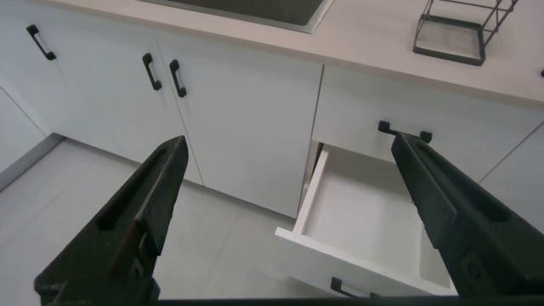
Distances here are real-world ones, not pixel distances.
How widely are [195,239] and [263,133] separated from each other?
1.769 ft

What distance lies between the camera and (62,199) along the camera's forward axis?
3.636 feet

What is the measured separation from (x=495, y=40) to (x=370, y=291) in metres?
0.544

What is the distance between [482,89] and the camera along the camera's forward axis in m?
0.429

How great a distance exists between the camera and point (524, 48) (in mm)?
533

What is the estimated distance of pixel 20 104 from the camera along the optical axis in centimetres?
106.1

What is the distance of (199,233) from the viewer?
103.1 centimetres

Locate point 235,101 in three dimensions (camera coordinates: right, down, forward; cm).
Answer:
(-7.6, -12.1, 65.4)

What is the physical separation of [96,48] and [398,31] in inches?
27.20

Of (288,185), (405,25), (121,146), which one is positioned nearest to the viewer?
(405,25)

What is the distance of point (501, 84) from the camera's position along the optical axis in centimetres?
44.1

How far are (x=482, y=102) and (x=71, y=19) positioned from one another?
849mm

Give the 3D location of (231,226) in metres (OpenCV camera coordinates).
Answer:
(-0.134, 0.266, 1.044)

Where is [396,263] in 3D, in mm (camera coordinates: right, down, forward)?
(296, 252, 644)

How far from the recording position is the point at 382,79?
48.0 centimetres

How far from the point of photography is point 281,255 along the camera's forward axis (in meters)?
0.574

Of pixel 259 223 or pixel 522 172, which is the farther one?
pixel 259 223

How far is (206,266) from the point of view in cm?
96.1

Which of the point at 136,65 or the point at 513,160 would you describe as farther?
the point at 136,65

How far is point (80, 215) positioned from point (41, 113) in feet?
1.376

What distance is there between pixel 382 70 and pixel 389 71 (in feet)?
0.040

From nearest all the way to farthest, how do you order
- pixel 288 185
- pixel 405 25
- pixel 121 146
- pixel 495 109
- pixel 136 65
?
pixel 495 109, pixel 405 25, pixel 136 65, pixel 288 185, pixel 121 146

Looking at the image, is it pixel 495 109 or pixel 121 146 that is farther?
pixel 121 146
